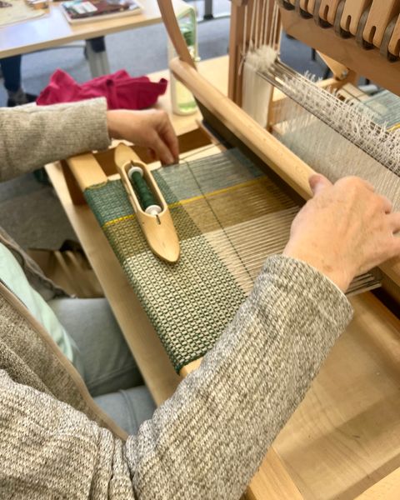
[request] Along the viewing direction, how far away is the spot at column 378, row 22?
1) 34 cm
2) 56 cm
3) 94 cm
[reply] 3
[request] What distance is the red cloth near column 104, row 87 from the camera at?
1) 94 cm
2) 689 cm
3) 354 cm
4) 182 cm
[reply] 4
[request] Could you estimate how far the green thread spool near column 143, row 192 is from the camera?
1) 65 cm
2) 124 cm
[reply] 2
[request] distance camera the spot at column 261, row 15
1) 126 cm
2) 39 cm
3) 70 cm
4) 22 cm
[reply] 1
